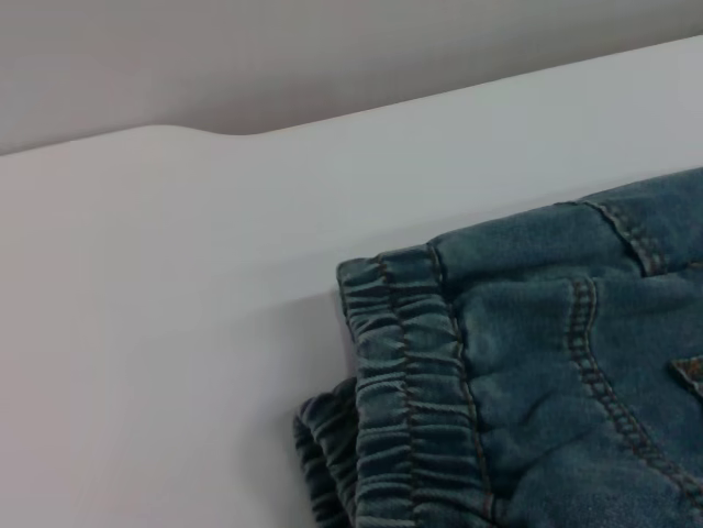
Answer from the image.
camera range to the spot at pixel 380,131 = 37.0 centimetres
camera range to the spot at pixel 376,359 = 24.8 centimetres
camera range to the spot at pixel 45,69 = 33.1 centimetres
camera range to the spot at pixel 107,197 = 34.1 centimetres
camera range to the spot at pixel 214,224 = 33.0 centimetres
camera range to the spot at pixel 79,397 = 27.3 centimetres
